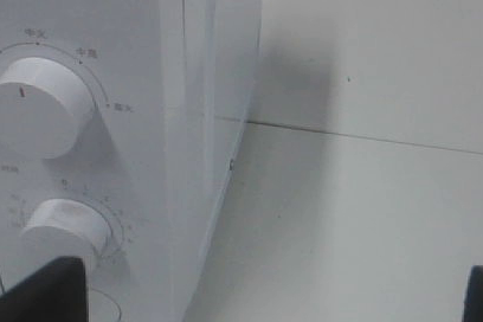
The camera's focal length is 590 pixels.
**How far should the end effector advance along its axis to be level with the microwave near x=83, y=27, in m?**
0.118 metres.

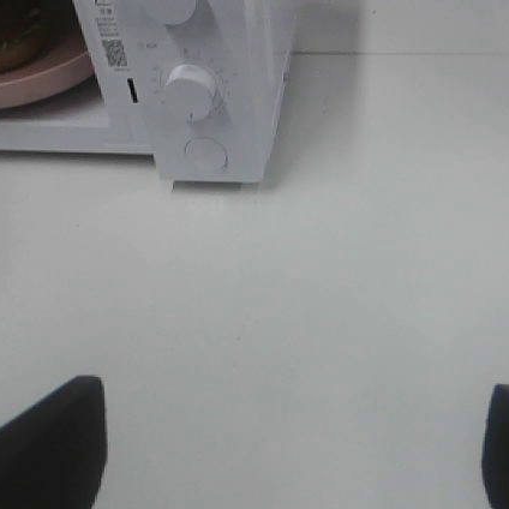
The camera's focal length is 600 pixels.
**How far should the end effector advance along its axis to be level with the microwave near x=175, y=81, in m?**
0.351 metres.

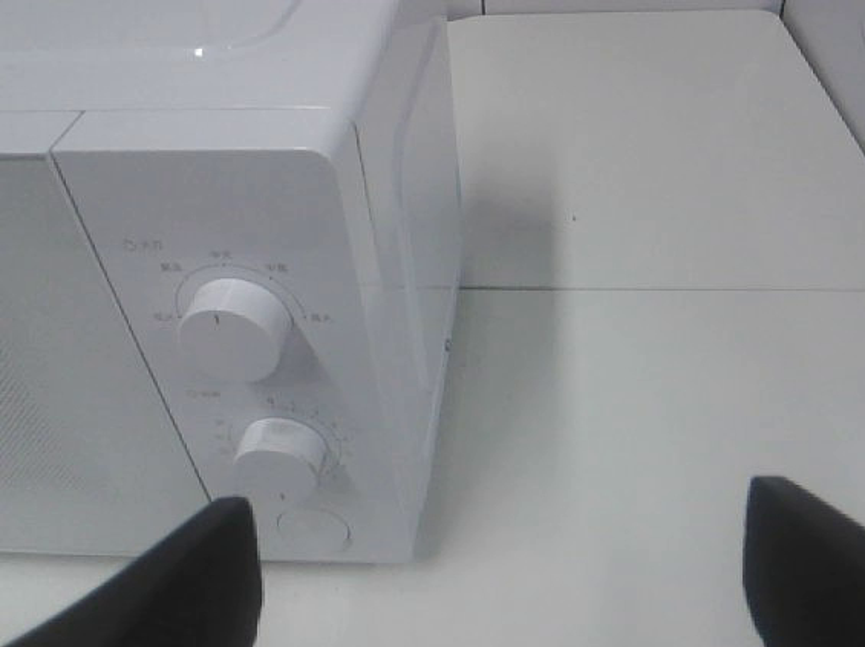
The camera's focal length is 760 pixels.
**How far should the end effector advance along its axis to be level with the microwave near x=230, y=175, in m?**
0.151 metres.

